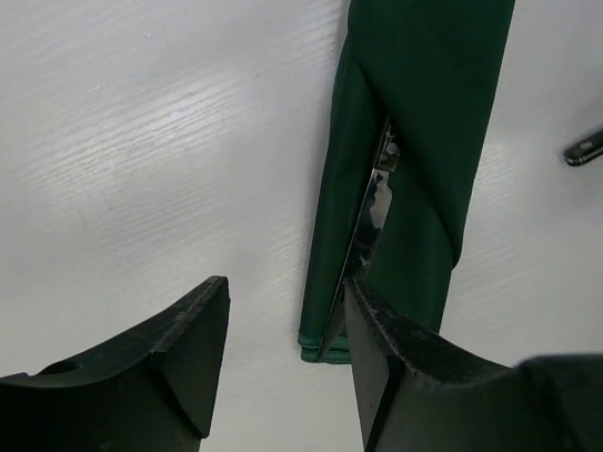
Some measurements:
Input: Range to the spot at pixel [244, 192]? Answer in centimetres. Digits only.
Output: 24.3
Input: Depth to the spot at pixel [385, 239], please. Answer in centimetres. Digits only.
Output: 24.4
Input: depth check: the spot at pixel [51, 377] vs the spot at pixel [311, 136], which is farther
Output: spot at pixel [311, 136]
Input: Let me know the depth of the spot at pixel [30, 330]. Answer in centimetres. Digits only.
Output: 25.5
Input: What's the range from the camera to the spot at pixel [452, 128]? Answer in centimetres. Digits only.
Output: 21.9
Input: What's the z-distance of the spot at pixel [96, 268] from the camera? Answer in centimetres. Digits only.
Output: 24.8
